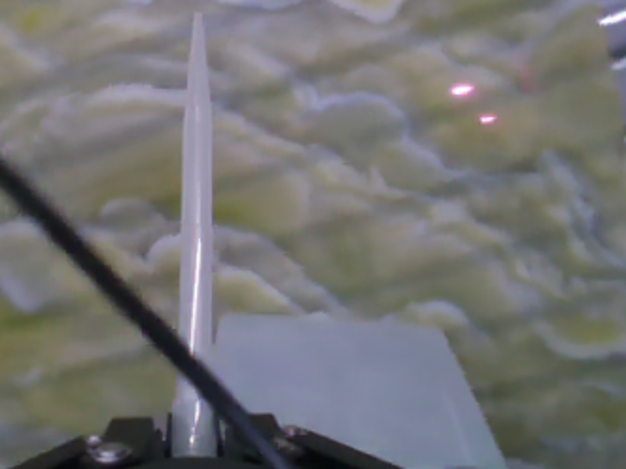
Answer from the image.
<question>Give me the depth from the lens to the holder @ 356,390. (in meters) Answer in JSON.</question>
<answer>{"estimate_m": 0.394}</answer>
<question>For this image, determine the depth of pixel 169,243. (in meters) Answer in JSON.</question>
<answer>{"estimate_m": 0.434}</answer>
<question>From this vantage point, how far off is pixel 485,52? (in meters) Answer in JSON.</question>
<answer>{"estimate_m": 0.402}</answer>
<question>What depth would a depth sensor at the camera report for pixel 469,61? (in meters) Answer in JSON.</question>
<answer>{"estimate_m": 0.403}</answer>
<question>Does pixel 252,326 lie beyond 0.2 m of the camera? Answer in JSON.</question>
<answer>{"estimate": true}</answer>
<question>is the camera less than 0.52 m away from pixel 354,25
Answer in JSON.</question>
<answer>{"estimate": true}</answer>
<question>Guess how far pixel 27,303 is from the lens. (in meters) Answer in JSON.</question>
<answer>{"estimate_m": 0.446}</answer>
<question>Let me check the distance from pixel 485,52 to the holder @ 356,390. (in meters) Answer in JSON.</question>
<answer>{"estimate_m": 0.165}</answer>
